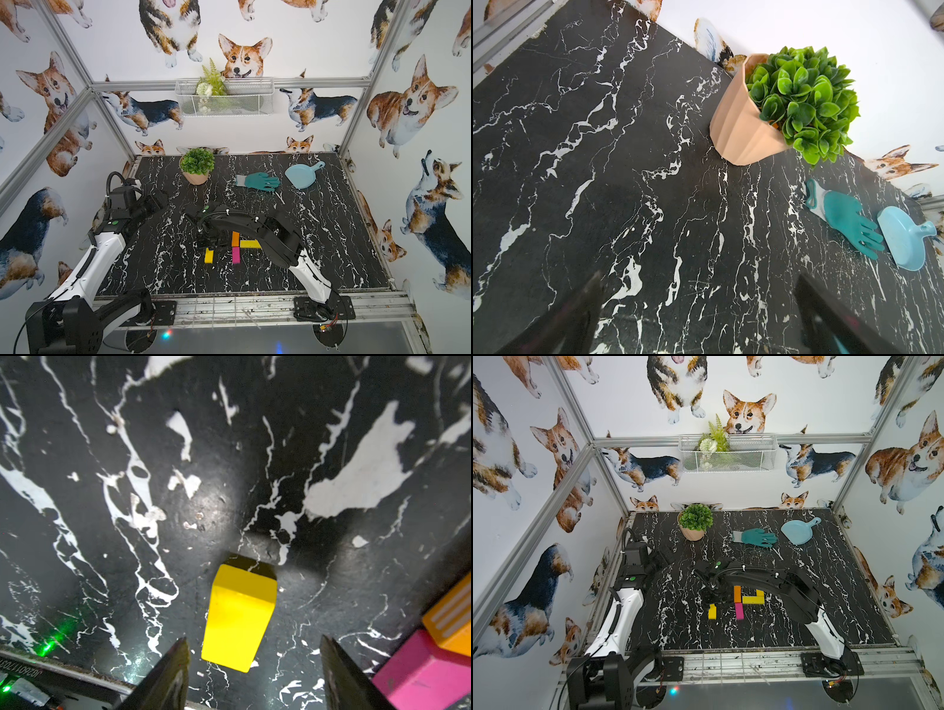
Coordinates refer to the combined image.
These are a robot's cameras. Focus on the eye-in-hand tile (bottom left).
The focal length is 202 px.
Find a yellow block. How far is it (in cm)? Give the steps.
Position in the image: (240, 617)
Edges: (208, 610), (266, 628)
Size in pixels = sqrt((266 - 208)**2 + (628 - 610)**2) = 61 px
Physical size ~ 2.9 cm
Distance from the camera = focal length * physical size / size in pixels = 202 * 2.9 / 61 = 9.6 cm
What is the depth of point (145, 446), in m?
0.080
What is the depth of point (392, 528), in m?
0.081
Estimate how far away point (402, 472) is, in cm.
7.1
